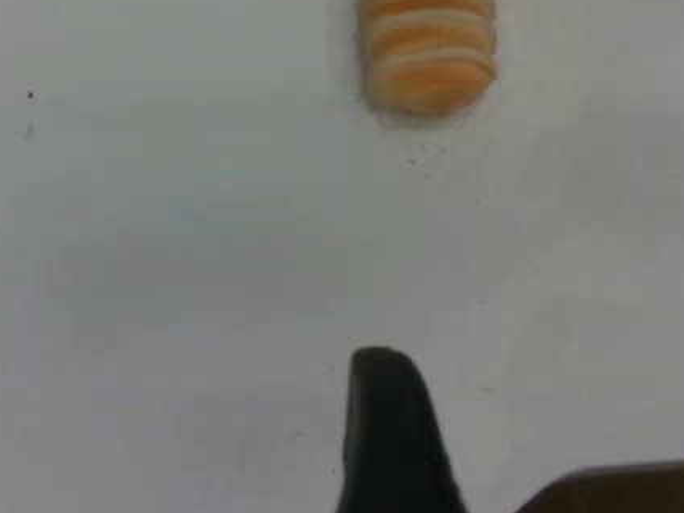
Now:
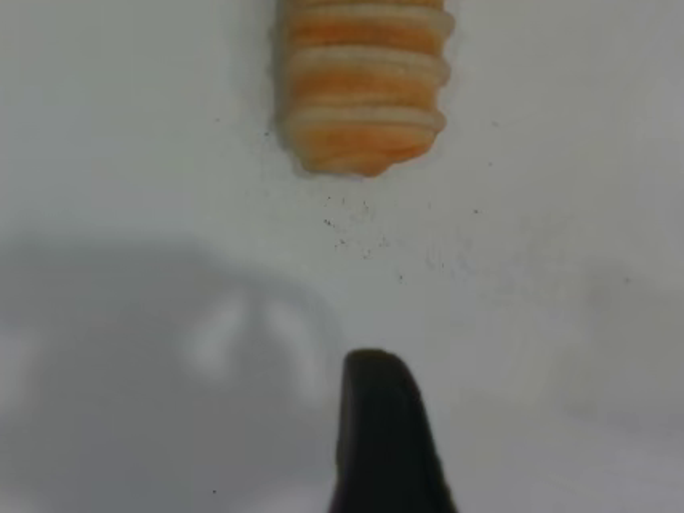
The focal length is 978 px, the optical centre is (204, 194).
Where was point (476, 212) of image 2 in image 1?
[530, 152]
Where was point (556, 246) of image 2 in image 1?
[600, 174]
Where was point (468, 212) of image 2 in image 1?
[524, 152]
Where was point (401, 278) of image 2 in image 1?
[474, 198]
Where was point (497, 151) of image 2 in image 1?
[541, 110]
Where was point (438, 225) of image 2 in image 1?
[500, 161]
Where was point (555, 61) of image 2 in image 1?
[578, 50]
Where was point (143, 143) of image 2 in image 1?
[263, 110]
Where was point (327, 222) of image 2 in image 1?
[410, 160]
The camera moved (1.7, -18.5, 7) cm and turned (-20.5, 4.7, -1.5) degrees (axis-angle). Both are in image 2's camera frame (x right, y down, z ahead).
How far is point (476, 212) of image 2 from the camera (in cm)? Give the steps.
Match in image 1: (530, 152)
Lens distortion: small
Without the rotation = (530, 152) rotated by (20.5, -4.7, 1.5) degrees = (471, -206)
Shift in y = -206 − 212 = -418 px
Pixels from centre = -206 − 194 = -400 px
Depth = (focal length × move down − pixels from centre × move ahead) ÷ shift = (978 × (-18.5) − (-400) × 7) ÷ (-418) = (-18093 − (-2800)) ÷ (-418) = -15293 ÷ (-418) = 36.6 cm
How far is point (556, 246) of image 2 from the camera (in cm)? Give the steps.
Match in image 1: (600, 174)
Lens distortion: small
Without the rotation = (600, 174) rotated by (20.5, -4.7, 1.5) degrees = (539, -178)
Shift in y = -178 − 246 = -424 px
Pixels from centre = -178 − 194 = -372 px
Depth = (focal length × move down − pixels from centre × move ahead) ÷ shift = (978 × (-18.5) − (-372) × 7) ÷ (-424) = (-18093 − (-2604)) ÷ (-424) = -15489 ÷ (-424) = 36.5 cm
